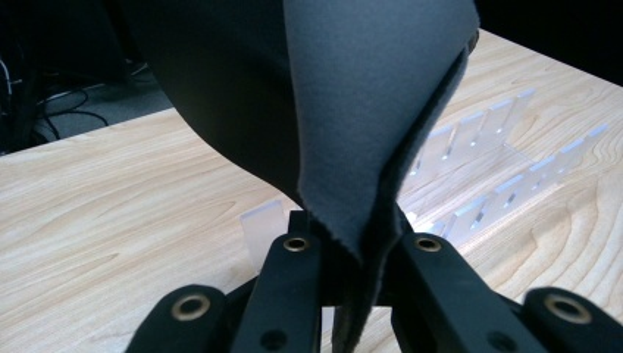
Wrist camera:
Say the depth of the spot at pixel (453, 280). Use centimeters.
=> 6.4 cm
Could you estimate how far the spot at pixel (457, 315) is from the camera (centimeters)?
=> 5.5 cm
Distance of the spot at pixel (271, 300) from the lens (centimeters)?
=> 5.9 cm
Could you estimate how far the spot at pixel (293, 249) is from the camera (centimeters)?
=> 7.6 cm
distance camera the spot at pixel (428, 271)
Use centimeters.
=> 6.7 cm
More than 3 cm between the camera and the spot at pixel (472, 290)? Return a boolean.
=> True
distance from camera to the spot at pixel (488, 308) (centimeters)?
=> 5.6 cm
